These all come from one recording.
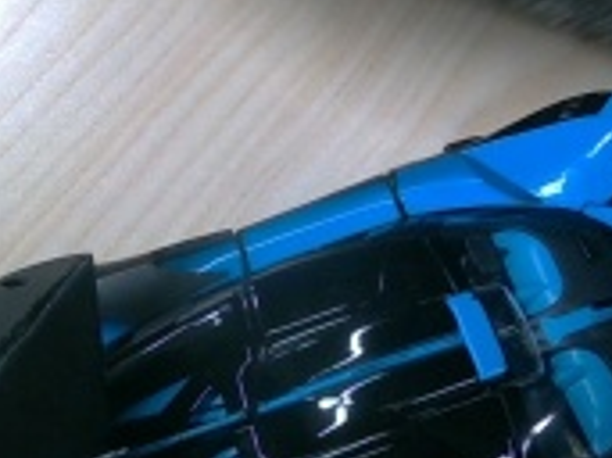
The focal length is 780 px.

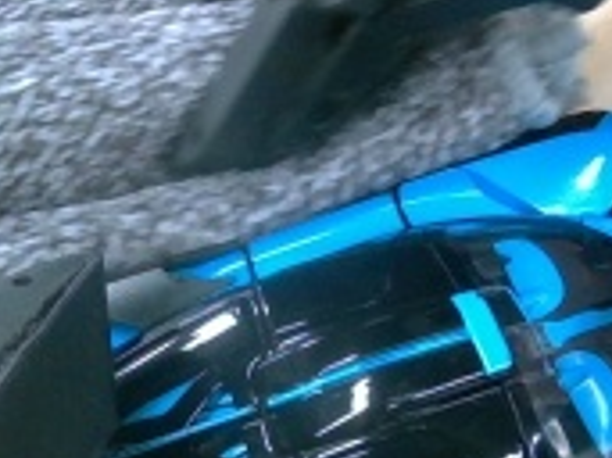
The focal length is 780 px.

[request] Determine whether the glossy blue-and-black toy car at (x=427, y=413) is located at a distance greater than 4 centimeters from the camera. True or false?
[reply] True.
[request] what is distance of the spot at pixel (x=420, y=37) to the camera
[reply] 11.6 centimeters, roughly.
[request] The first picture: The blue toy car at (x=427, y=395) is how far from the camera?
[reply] It's 9.2 centimeters away.
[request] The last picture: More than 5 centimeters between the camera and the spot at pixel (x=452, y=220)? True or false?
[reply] True.
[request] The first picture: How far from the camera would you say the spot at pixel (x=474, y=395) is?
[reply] The camera is 9.2 centimeters from the spot at pixel (x=474, y=395).
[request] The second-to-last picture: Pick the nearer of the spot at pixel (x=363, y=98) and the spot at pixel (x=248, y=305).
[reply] the spot at pixel (x=248, y=305)
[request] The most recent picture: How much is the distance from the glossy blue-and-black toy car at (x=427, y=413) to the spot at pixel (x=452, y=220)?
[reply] Around 3.4 centimeters.
